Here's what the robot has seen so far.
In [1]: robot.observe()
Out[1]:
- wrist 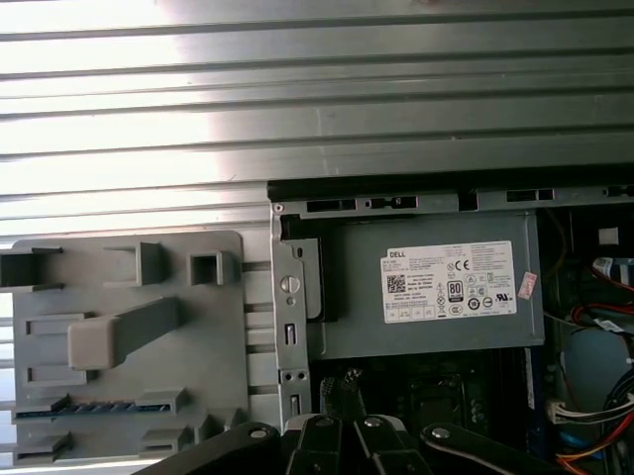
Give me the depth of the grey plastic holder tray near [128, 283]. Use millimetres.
338 millimeters.
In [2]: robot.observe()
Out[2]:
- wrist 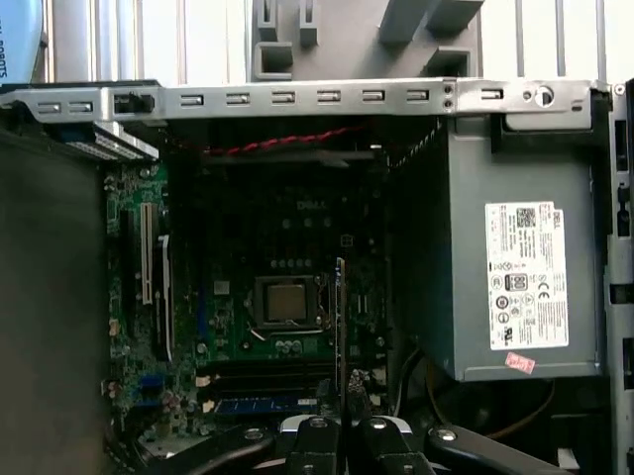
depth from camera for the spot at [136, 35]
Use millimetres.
357 millimeters.
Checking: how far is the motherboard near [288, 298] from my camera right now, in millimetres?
341 millimeters.
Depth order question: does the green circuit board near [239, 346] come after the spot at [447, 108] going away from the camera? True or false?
True.
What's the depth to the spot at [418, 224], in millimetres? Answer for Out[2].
270 millimeters.
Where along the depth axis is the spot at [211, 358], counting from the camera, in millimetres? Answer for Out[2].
344 millimeters.
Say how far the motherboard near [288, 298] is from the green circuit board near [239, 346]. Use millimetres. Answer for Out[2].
61 millimeters.
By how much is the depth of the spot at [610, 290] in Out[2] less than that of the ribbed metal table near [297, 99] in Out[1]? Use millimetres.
186 millimeters.
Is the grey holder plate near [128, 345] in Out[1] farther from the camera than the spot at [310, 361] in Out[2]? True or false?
False.
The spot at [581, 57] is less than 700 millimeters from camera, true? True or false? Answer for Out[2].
True.
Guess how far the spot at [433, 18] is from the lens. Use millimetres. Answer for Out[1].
391 millimeters.
